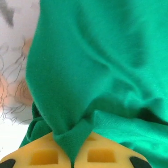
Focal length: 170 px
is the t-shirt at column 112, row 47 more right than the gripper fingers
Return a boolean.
true

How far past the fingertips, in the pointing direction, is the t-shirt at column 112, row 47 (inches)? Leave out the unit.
3.2

